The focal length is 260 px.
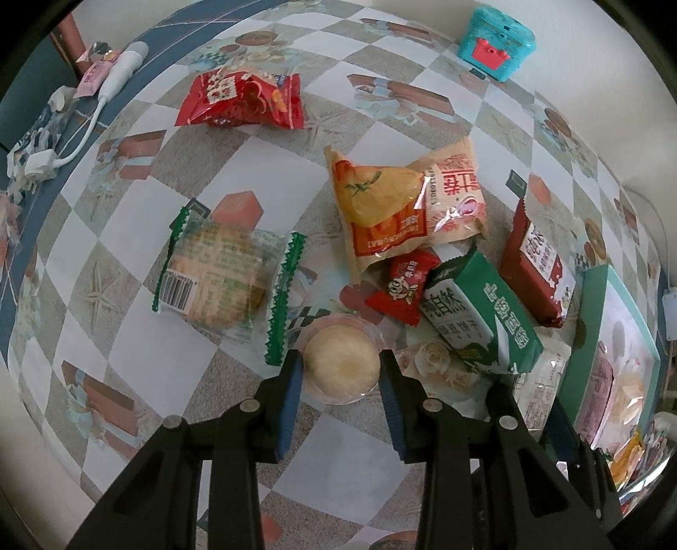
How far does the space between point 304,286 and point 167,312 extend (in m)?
0.083

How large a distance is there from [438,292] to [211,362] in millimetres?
122

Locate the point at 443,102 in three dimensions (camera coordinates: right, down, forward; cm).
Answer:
(9.4, -16.7, 17.1)

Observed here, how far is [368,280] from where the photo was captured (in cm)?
14.1

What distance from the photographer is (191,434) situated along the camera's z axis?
0.216ft

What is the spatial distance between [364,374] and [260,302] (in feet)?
0.193

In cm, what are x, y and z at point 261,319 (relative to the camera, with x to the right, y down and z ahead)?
(-3.6, 1.3, 11.9)

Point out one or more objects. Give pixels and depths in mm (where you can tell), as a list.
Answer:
- small red candy (402, 285): 127 mm
- beige chip bag (405, 203): 111 mm
- red bag (240, 101): 120 mm
- clear cup (340, 361)
- clear cracker pack (216, 275)

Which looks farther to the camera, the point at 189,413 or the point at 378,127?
the point at 378,127

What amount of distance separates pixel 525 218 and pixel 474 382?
0.110 metres

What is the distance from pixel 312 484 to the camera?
12.0 cm

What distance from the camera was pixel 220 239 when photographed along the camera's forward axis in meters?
0.116

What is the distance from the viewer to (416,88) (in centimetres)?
17.1

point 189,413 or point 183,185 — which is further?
point 183,185

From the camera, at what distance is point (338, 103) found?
0.523 feet

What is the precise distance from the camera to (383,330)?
0.450ft

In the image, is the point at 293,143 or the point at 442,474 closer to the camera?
the point at 442,474

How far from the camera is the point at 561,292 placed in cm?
12.5
